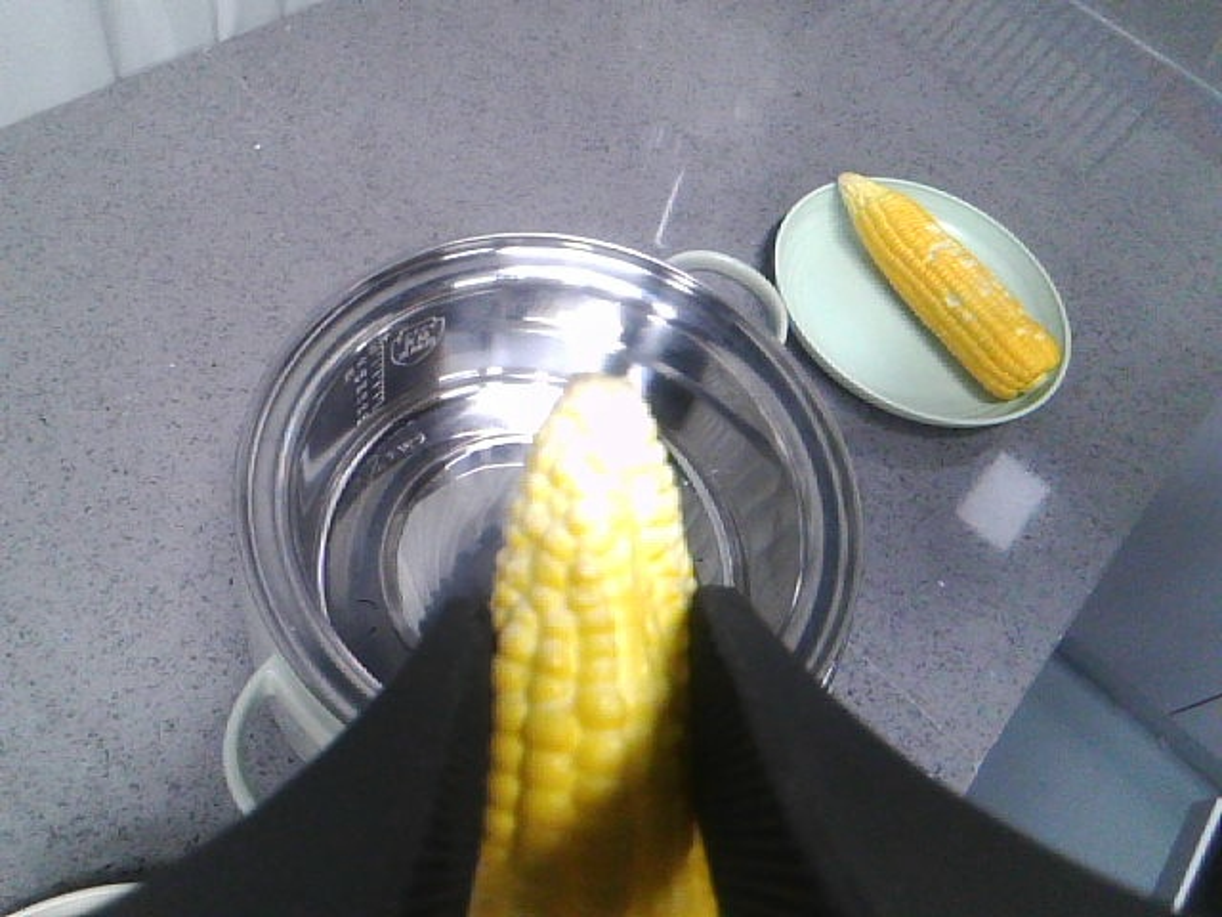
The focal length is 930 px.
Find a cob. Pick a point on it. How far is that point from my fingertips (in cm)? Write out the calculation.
Where the fingertips would meet: at (588, 651), depth: about 12.0 cm
Cob: at (961, 300), depth: about 55.4 cm
Forward = object depth - fingertip depth = 55.4 - 12.0 = 43.4 cm
Right of the fingertips: about 22.1 cm
Down from the fingertips: about -9.9 cm
Total distance = sqrt(forward^2 + right^2 + down^2) = sqrt(43.4^2 + 22.1^2 + (-9.9)^2) = 49.7 cm
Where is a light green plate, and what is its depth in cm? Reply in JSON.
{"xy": [854, 325], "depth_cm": 57.9}
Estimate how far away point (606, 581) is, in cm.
11.7
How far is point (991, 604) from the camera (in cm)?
49.8
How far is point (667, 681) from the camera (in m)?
0.117
